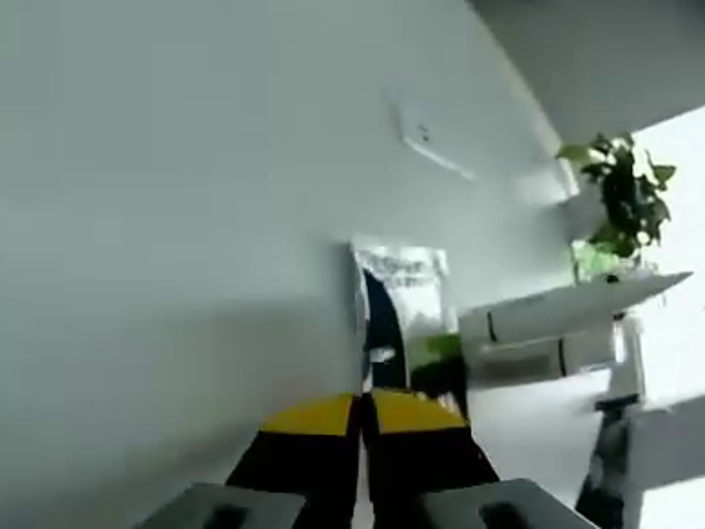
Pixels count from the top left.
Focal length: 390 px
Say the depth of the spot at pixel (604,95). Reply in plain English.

Along the camera's viewing axis, the spot at pixel (604,95) is 201.9 centimeters out.

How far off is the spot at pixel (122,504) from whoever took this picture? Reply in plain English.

In camera coordinates, the spot at pixel (122,504) has a depth of 11.9 centimeters.

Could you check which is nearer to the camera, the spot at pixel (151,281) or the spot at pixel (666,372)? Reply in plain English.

Weighing the spot at pixel (151,281) against the spot at pixel (666,372) for camera distance, the nearer is the spot at pixel (151,281).

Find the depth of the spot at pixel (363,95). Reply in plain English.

In camera coordinates, the spot at pixel (363,95) has a depth of 31.9 centimeters.

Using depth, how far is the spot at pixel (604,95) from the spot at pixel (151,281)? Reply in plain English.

Taking depth into account, the spot at pixel (604,95) and the spot at pixel (151,281) are 282.8 centimeters apart.

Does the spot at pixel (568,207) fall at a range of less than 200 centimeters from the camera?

Yep

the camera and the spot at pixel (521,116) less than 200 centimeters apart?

Yep

